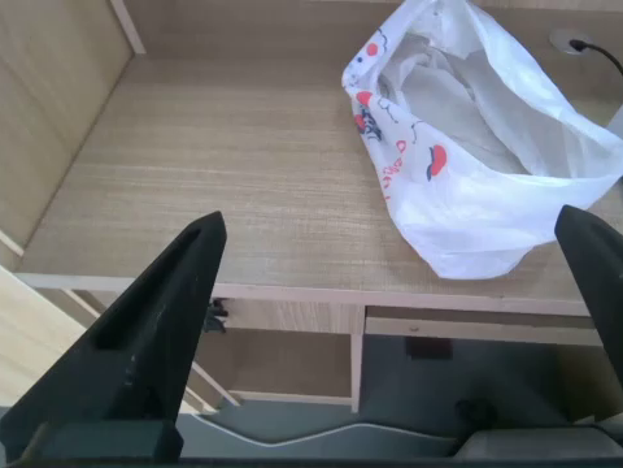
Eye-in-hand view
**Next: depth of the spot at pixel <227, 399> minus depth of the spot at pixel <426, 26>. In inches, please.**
19.3 in.

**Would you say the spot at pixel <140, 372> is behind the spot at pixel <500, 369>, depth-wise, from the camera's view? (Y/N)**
N.

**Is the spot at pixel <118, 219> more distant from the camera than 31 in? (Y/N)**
N.

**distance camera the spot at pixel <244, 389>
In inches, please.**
34.6 in.

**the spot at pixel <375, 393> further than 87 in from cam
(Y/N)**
N.

